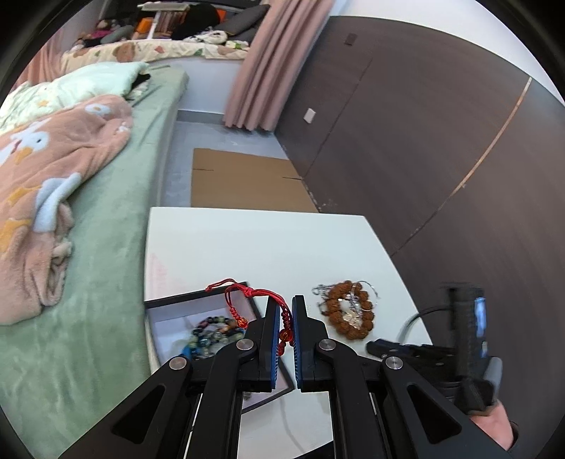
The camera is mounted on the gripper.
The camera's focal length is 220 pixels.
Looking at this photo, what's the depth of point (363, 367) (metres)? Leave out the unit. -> 0.069
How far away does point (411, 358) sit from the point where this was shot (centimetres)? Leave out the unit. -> 19.9
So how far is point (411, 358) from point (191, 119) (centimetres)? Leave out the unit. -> 182.4
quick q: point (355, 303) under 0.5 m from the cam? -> Yes
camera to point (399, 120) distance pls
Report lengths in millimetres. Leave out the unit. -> 691
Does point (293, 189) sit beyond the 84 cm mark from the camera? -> Yes
